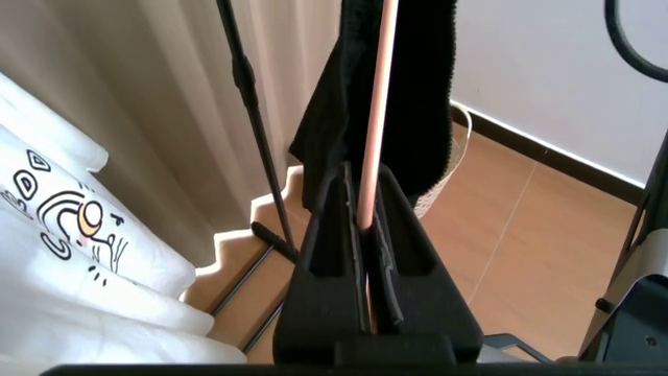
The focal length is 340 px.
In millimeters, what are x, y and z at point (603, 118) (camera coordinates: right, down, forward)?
(905, -227, 1133)

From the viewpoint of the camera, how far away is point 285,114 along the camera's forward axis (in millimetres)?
1139

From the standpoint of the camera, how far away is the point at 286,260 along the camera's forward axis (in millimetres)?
1200

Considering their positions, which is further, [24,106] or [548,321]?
[548,321]

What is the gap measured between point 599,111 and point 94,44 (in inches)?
55.33

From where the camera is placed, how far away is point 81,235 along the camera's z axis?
49.1 centimetres

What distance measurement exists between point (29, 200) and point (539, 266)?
1.34 meters

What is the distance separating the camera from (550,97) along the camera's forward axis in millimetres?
1203

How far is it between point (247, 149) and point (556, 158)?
46.19 inches

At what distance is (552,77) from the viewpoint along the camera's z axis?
1153 millimetres

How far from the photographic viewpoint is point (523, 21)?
1.11m

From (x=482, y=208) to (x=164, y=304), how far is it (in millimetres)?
1128

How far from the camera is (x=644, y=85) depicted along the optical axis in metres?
1.01

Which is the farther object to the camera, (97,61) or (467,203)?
(467,203)

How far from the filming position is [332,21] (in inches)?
42.19

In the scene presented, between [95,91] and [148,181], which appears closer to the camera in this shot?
[95,91]

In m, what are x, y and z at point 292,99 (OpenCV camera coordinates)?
(-0.131, -0.284, 1.114)

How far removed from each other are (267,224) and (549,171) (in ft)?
3.74

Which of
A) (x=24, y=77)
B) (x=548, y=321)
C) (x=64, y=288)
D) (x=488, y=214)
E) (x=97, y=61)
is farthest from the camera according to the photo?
(x=488, y=214)

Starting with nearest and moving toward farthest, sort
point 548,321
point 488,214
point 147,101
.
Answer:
1. point 147,101
2. point 548,321
3. point 488,214

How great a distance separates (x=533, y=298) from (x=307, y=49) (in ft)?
3.52

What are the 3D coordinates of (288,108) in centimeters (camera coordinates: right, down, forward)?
(-14.7, -26.0, 113.1)

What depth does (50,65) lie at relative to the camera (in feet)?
1.67
